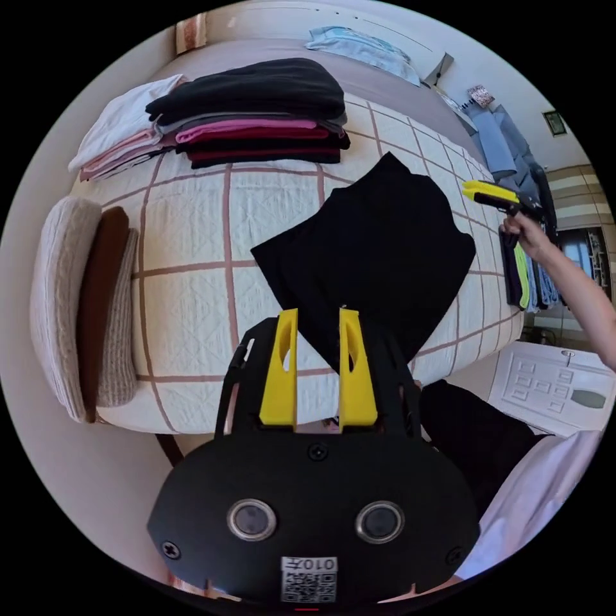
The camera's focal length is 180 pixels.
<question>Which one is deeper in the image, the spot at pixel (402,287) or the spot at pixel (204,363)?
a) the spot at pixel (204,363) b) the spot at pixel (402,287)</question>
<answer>b</answer>
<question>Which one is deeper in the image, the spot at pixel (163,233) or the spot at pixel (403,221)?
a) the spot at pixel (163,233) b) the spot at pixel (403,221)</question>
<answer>b</answer>
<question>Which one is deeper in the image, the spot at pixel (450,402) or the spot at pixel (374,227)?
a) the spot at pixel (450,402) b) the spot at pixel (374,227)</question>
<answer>a</answer>
